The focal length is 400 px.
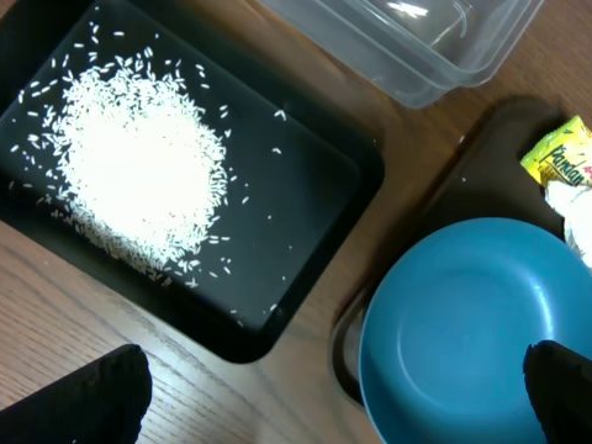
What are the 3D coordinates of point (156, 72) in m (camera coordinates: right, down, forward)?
(-0.108, -0.117, 0.322)

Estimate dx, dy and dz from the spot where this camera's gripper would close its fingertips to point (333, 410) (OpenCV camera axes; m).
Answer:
(0.023, 0.118, 0.226)

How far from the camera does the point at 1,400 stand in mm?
312

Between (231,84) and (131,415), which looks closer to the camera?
(131,415)

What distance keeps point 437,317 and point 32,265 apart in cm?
31.5

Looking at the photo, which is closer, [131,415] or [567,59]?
[131,415]

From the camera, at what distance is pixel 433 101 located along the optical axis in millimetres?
307

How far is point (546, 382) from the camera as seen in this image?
0.081 meters

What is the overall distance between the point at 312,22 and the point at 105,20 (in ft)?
0.526

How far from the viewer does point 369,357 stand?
0.304 metres

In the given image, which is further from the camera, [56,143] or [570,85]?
[570,85]

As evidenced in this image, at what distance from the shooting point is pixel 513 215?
0.332 meters

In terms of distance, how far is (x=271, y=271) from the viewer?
1.055ft

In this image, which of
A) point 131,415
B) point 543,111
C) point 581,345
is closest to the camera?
point 131,415

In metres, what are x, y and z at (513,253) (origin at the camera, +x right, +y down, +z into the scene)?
(0.178, 0.026, 0.311)

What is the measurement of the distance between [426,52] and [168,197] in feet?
0.698

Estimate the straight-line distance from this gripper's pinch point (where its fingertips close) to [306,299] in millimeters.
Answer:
229

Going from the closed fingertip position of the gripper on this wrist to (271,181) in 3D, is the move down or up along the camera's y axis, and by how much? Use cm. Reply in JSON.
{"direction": "up", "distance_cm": 6.6}

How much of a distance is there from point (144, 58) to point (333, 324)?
0.843 feet

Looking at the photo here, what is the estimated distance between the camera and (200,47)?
1.058 ft

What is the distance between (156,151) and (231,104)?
0.225 feet

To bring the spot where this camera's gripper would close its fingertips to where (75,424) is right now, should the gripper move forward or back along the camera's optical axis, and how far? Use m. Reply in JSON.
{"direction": "back", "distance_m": 0.019}

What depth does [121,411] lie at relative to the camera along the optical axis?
91mm

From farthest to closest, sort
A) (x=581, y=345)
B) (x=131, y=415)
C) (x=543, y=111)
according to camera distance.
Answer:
(x=543, y=111)
(x=581, y=345)
(x=131, y=415)

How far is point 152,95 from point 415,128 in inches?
8.38

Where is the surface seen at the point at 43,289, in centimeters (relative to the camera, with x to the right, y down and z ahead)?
(-18.7, 5.0, 31.4)

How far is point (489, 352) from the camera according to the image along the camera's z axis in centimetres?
32.4
